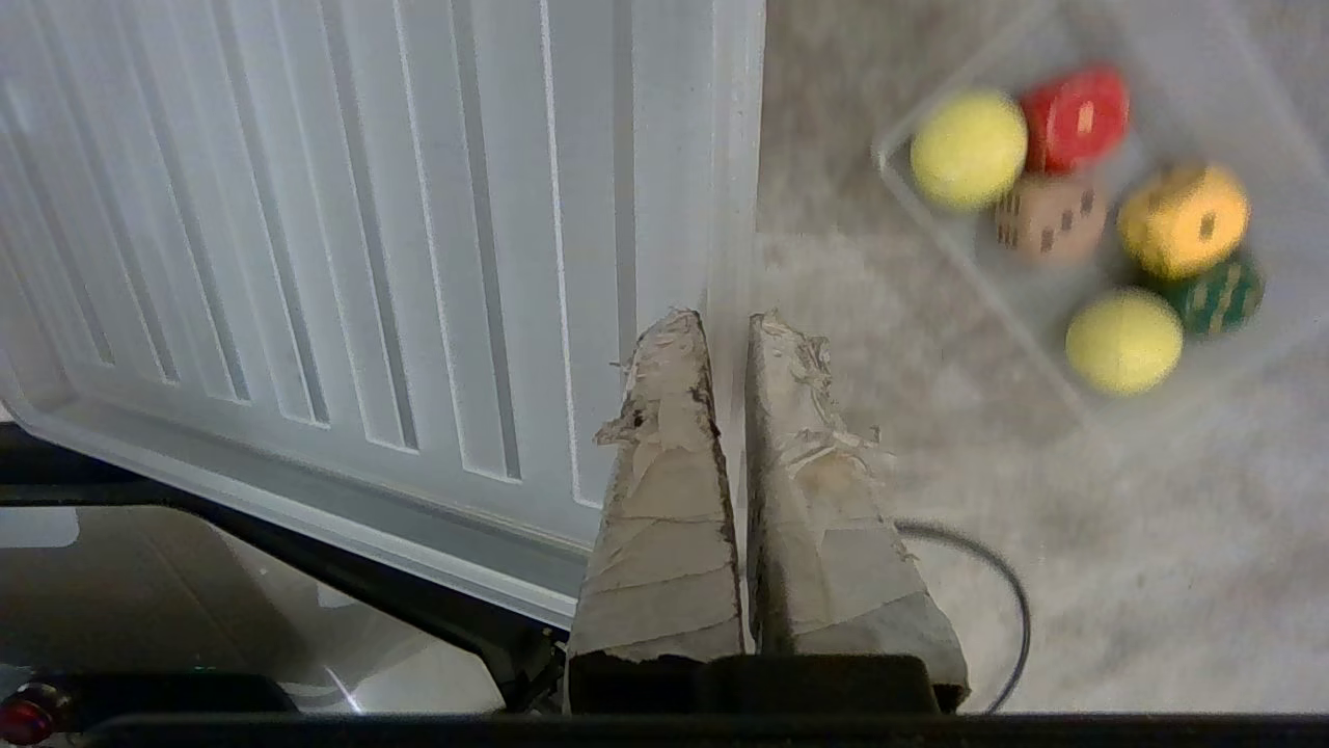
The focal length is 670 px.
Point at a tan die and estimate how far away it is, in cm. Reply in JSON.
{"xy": [1049, 216], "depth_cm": 39.2}
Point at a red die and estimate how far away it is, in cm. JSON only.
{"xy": [1076, 115], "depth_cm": 37.1}
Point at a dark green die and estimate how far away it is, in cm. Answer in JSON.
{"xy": [1218, 293], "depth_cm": 40.4}
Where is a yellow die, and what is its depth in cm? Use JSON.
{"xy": [1184, 219], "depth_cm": 39.0}
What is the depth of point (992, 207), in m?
0.44
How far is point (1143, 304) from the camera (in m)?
0.42
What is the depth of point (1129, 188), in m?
0.43
